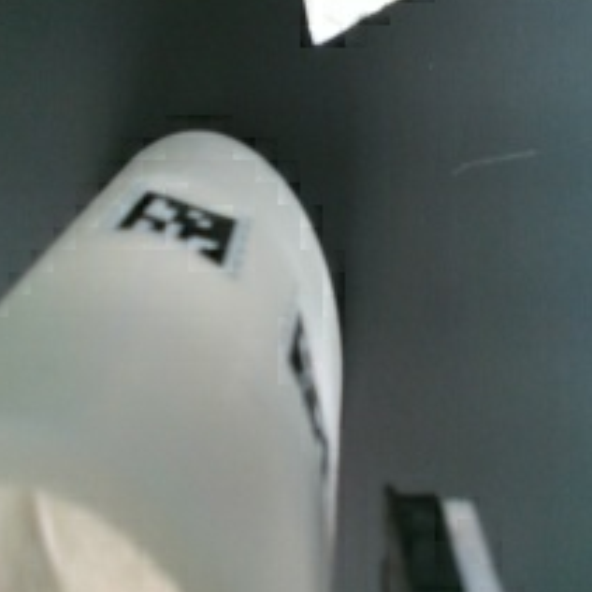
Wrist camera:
- Find the distance between the spot at pixel (517,413) and the camera.
- 15.1 centimetres from the camera.
- Depth estimate for the spot at pixel (584,570), please.
- Estimated at 15.8 centimetres.
- From the camera, how far is the spot at pixel (450,119)?
- Roughly 14.0 centimetres.
- From this vantage point, how far off is the spot at pixel (124,413)?
- The spot at pixel (124,413) sits about 6.9 centimetres away.
